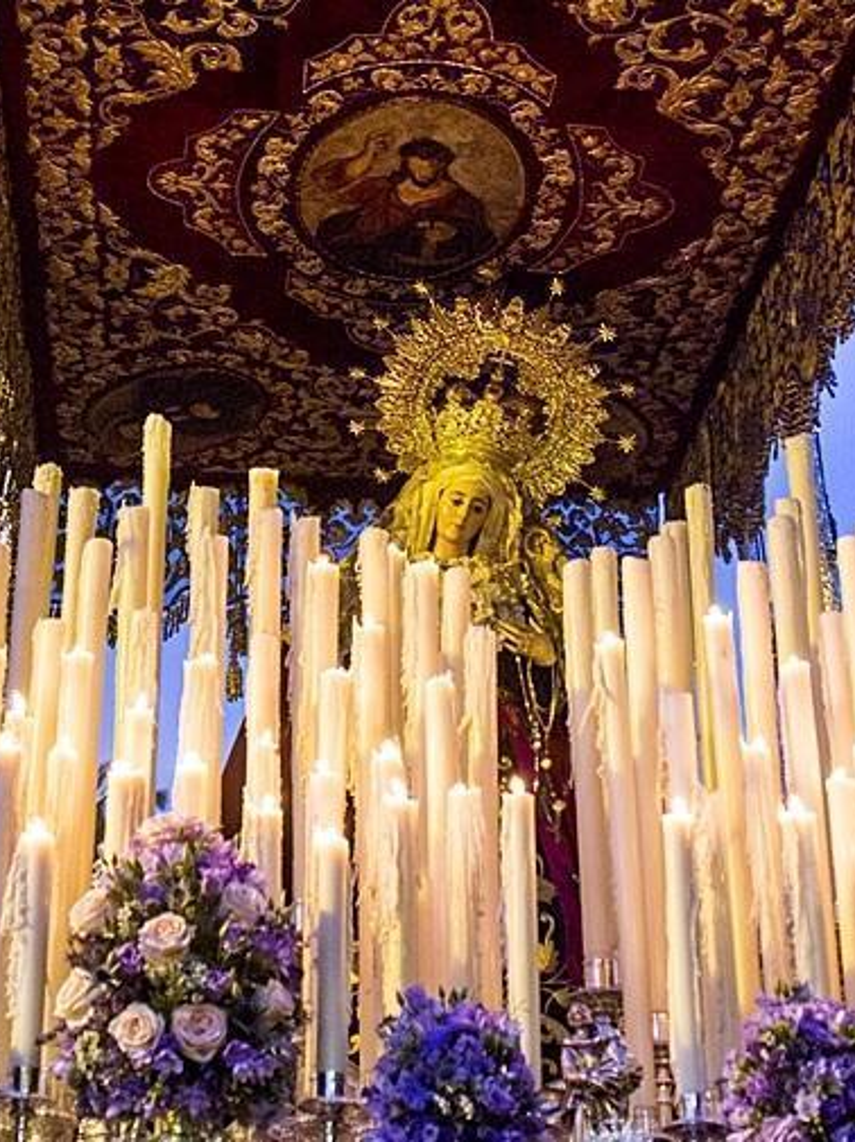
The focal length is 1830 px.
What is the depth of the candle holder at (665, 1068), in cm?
450.4
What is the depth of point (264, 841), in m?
4.406
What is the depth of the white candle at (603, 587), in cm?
516.4
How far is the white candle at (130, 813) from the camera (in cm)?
435.2
